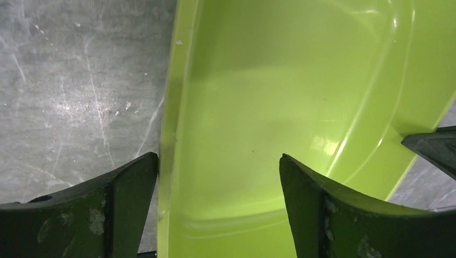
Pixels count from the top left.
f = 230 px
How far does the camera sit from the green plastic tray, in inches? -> 10.5 inches.
